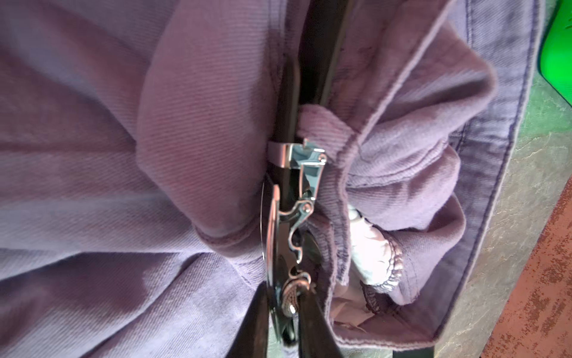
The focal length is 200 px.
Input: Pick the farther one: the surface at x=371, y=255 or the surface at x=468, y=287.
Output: The surface at x=468, y=287.
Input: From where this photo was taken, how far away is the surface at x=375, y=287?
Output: Approximately 0.136 m.
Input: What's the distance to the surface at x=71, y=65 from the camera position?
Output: Approximately 0.072 m.
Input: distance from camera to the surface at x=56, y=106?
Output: Approximately 0.074 m.
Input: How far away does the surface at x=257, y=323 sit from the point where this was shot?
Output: Approximately 0.068 m.
